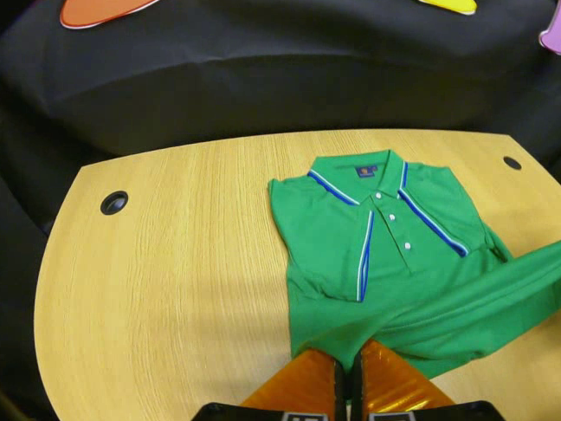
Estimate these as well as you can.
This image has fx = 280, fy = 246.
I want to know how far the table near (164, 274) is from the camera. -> I'd estimate 30.5 centimetres.
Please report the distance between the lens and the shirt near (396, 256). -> The shirt near (396, 256) sits about 30.5 centimetres away.
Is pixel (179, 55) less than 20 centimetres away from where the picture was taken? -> No.
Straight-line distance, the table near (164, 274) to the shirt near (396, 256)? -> roughly 28.2 centimetres
